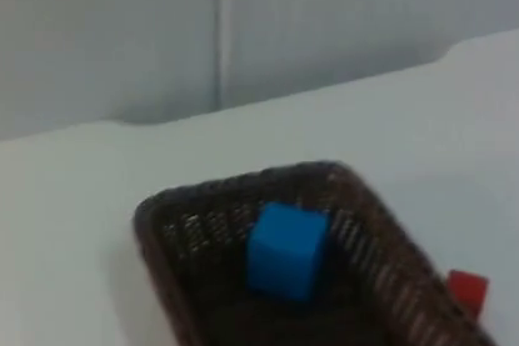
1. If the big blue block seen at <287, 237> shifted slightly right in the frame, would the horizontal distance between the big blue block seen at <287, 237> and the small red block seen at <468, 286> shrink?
yes
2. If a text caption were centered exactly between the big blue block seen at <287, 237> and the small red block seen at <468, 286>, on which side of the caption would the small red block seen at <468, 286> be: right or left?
right
